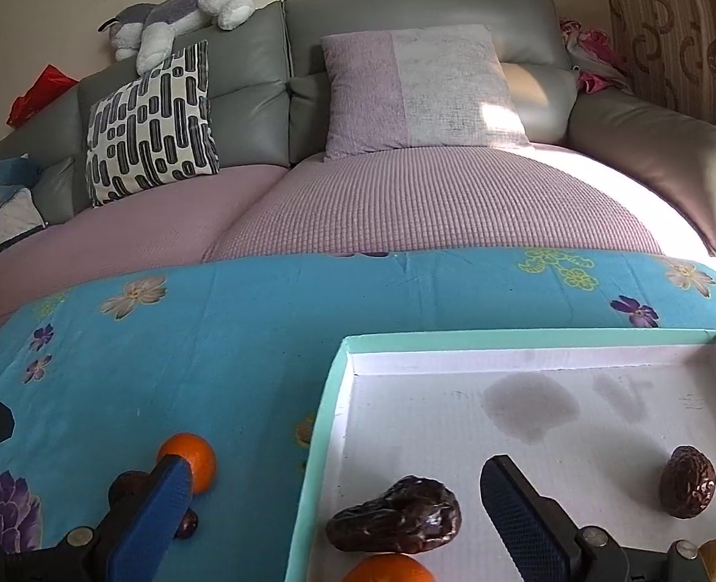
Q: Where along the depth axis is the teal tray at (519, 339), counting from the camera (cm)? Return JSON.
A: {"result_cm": 21.2}
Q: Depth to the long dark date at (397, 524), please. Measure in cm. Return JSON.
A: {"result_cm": 12.1}
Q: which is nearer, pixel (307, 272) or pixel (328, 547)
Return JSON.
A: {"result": "pixel (328, 547)"}
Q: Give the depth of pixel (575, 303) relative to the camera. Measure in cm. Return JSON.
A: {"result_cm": 27.1}
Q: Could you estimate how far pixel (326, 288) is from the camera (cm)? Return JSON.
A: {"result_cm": 32.3}
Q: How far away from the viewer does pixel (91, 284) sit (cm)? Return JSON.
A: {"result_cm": 40.6}
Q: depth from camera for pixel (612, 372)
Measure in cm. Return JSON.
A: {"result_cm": 20.6}
